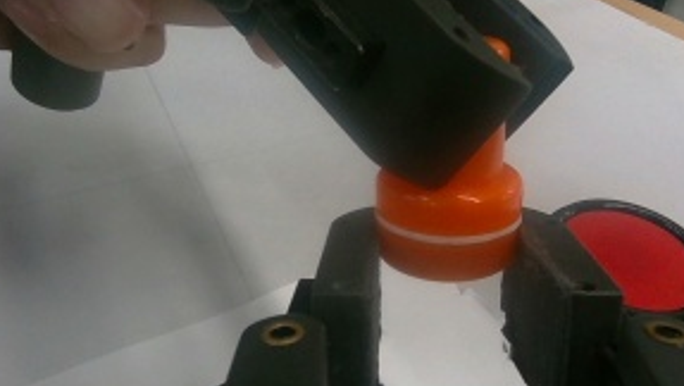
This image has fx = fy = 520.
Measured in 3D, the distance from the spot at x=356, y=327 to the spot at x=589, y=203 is 17.8 centimeters.
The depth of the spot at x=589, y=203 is 21.2 centimeters.
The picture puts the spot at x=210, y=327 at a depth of 18.0 centimeters.
